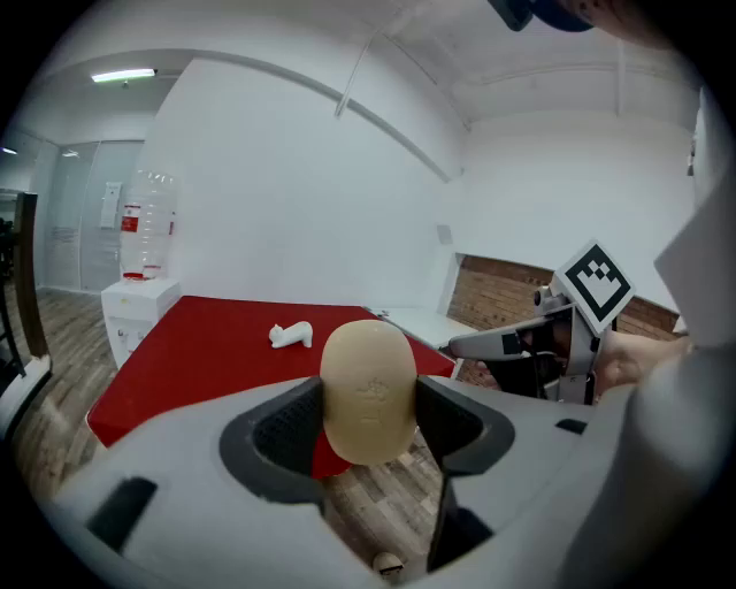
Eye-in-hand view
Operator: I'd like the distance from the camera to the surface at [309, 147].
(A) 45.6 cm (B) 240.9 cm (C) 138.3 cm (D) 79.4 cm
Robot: (D)
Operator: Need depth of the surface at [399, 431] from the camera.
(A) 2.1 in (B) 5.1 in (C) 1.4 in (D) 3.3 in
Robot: (D)
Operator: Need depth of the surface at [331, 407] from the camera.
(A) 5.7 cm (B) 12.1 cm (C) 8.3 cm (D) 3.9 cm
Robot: (C)
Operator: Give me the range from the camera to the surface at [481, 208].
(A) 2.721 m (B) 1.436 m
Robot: (B)
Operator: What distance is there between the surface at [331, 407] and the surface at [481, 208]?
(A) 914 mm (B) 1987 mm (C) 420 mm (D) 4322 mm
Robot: (B)
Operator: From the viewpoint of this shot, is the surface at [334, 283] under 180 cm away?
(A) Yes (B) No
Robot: (A)
